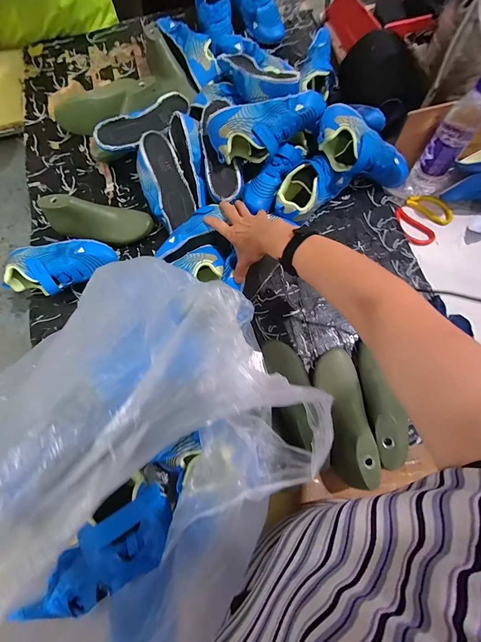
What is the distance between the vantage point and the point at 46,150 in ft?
2.317

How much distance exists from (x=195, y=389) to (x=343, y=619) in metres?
0.162

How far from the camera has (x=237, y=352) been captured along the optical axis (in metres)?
0.274

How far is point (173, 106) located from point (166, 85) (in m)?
0.158

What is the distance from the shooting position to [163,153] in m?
0.581

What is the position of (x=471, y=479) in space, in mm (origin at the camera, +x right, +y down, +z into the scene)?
(131, 90, 170)

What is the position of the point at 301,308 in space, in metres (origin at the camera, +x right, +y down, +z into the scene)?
(0.118, -0.024, 0.577)

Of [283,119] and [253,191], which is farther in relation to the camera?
[253,191]

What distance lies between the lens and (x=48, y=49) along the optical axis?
0.797m

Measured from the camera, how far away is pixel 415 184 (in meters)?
0.658

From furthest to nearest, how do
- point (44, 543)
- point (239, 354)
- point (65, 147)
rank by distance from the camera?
point (65, 147) → point (239, 354) → point (44, 543)

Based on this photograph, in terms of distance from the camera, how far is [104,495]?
0.167 m

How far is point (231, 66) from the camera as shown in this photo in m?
0.590

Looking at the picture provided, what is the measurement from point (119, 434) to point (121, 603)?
0.760 ft

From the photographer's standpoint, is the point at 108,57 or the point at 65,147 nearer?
the point at 65,147

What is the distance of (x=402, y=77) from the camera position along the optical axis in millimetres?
621

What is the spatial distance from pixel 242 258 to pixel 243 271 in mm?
31

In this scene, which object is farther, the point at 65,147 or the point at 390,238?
the point at 65,147

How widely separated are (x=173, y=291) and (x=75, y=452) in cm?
19.2

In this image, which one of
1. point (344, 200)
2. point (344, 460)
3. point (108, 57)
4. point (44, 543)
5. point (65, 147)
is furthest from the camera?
point (108, 57)

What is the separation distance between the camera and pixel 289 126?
53.6cm

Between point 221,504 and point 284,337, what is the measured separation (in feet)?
0.991

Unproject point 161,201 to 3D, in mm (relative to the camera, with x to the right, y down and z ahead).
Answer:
(-159, -239, 598)
